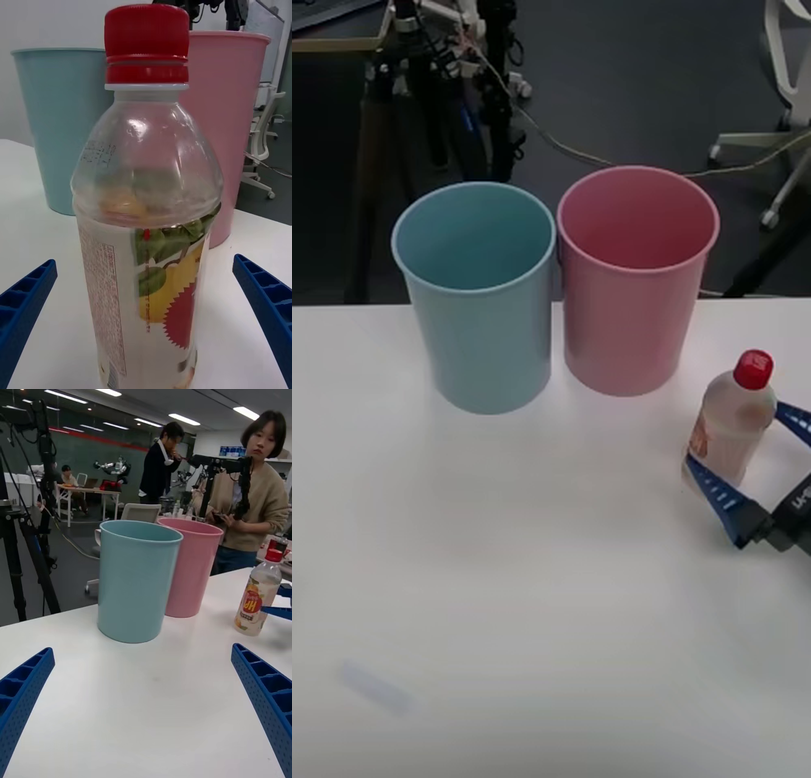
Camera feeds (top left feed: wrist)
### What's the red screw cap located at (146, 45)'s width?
1.1 inches.

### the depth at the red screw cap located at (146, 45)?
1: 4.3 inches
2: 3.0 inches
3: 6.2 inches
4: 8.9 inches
2

